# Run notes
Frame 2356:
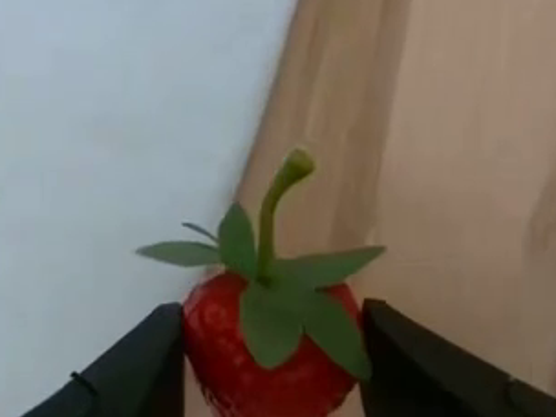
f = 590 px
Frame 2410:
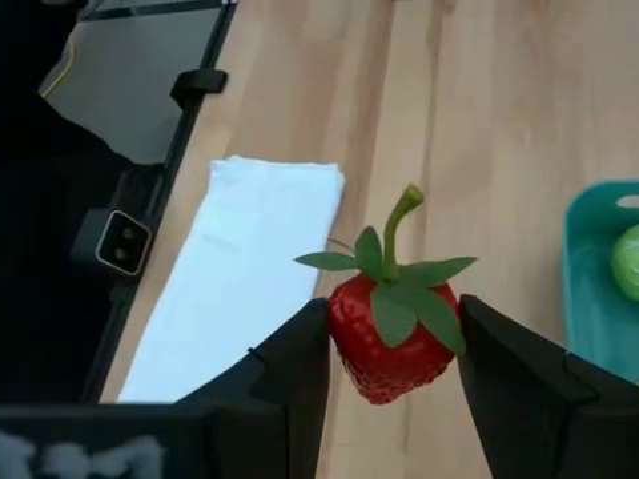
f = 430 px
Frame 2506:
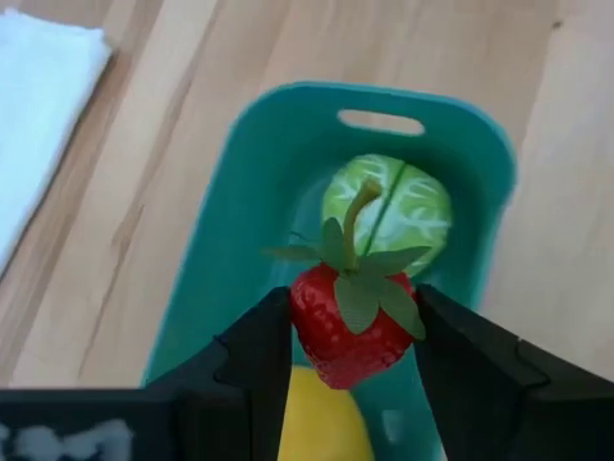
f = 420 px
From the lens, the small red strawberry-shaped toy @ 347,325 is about 3.5 in away.
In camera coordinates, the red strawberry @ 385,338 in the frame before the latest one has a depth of 3.4 in.
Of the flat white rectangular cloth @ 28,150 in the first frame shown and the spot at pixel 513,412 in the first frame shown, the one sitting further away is the flat white rectangular cloth @ 28,150 in the first frame shown.
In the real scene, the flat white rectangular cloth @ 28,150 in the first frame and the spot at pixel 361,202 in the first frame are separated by 3.4 in, point to point.
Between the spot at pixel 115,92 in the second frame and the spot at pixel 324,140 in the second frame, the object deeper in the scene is the spot at pixel 115,92 in the second frame.
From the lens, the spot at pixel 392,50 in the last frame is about 8.6 in away.
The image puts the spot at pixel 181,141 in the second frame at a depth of 16.8 in.
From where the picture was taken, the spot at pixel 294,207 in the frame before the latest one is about 13.5 in away.
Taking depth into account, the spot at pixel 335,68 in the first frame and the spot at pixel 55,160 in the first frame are 2.9 in apart.
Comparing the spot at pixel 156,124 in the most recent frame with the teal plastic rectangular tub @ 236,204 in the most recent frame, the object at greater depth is the spot at pixel 156,124 in the most recent frame.
